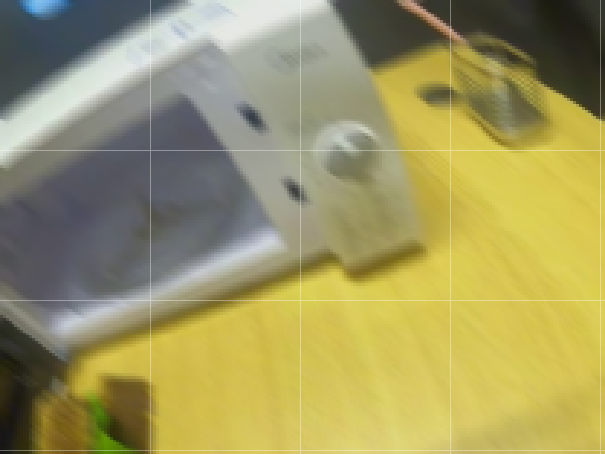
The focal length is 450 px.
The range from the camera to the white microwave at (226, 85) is 29 cm.
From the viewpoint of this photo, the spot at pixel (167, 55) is 28 cm away.
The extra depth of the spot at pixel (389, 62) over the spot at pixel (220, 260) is 32 cm.
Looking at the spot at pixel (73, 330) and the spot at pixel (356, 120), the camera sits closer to the spot at pixel (356, 120).
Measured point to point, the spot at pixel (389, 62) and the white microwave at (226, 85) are 56 cm apart.
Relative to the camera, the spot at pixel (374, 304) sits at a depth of 38 cm.
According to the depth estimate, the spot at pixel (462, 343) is 33 cm from the camera.
